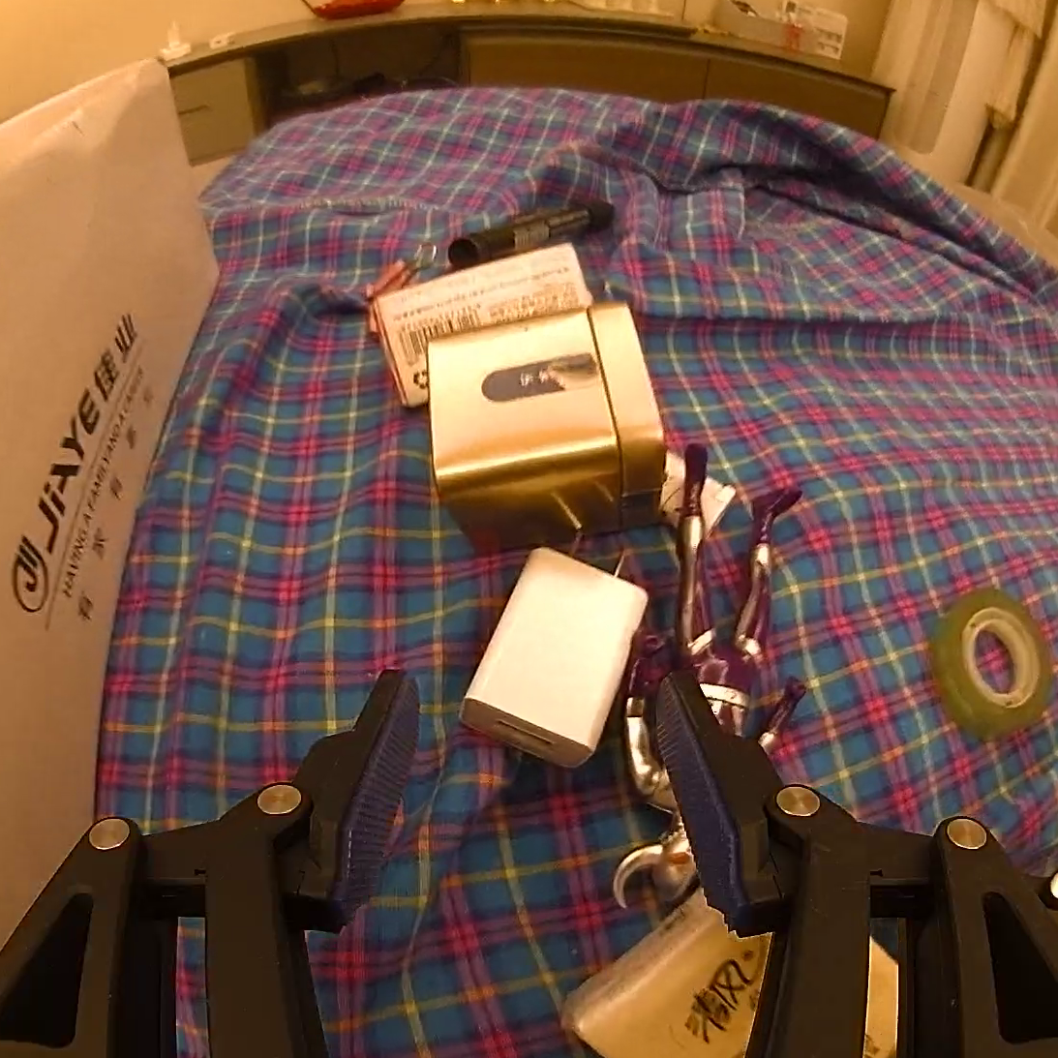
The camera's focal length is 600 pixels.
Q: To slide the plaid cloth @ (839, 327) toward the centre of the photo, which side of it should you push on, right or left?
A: Right.
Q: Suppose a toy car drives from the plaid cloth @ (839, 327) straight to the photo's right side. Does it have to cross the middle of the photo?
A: No.
